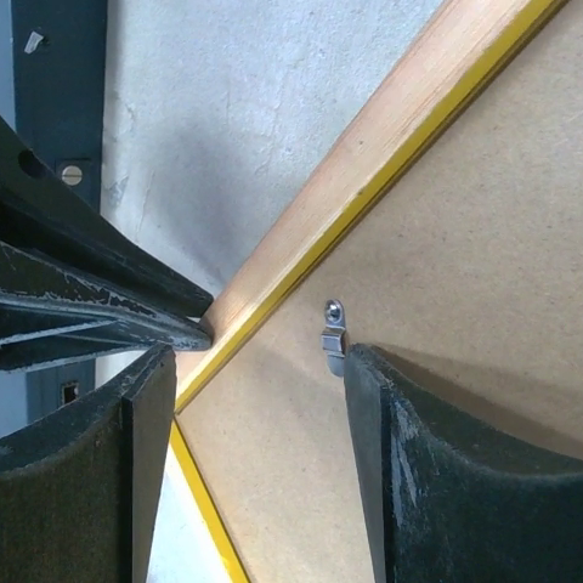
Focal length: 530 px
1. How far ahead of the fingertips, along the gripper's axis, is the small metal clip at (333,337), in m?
The axial distance from the jaws to the small metal clip at (333,337) is 0.008 m.
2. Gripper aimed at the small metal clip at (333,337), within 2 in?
Yes
